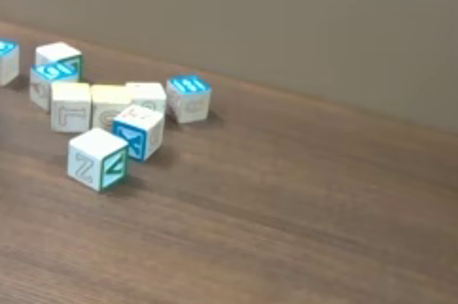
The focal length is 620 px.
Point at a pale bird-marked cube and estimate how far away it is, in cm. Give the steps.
Position in the image: (97, 155)
Endpoints: (98, 129), (98, 189)
Size in pixels = 189 - 129 = 60 px
Real size ≈ 4.3 cm
Distance = focal length × real size / size in pixels = 620 × 4.3 / 60 = 44.4 cm
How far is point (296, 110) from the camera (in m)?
0.609
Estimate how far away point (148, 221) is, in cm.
41.2
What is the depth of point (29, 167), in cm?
44.3
